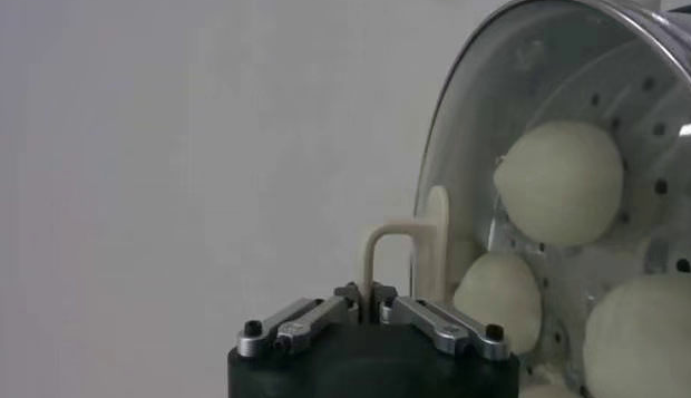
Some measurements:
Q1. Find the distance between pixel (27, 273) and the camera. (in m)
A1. 0.479

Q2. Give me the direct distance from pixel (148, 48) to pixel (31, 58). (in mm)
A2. 149

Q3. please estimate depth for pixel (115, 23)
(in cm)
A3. 47.9

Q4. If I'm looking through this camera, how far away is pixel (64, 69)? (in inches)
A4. 18.8

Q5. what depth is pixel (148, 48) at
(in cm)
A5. 48.1

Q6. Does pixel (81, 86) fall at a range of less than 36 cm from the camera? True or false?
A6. false

